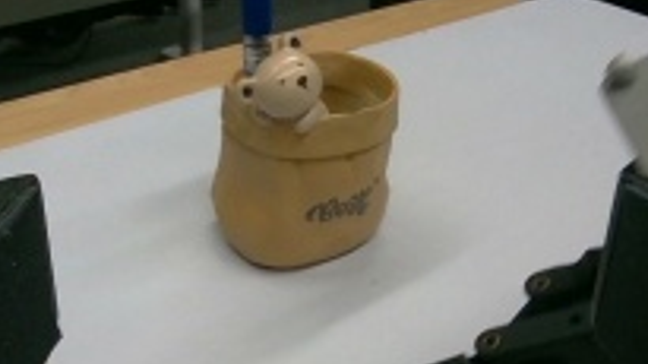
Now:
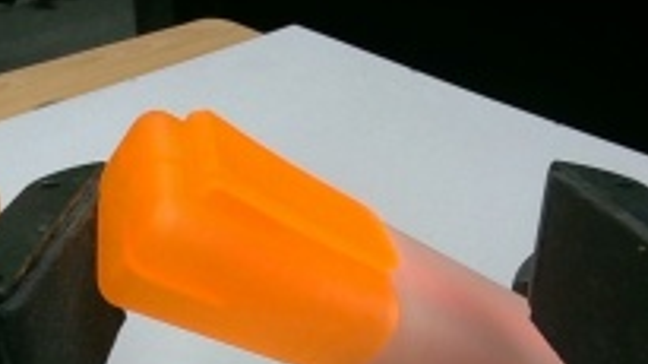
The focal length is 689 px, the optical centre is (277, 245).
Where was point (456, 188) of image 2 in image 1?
out of view
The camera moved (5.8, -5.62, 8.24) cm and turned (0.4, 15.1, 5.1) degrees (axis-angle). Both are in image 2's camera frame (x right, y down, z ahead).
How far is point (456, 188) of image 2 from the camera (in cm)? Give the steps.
Same point in image 1: out of view, so can't triangulate
Estimated depth ≈ 42.4 cm
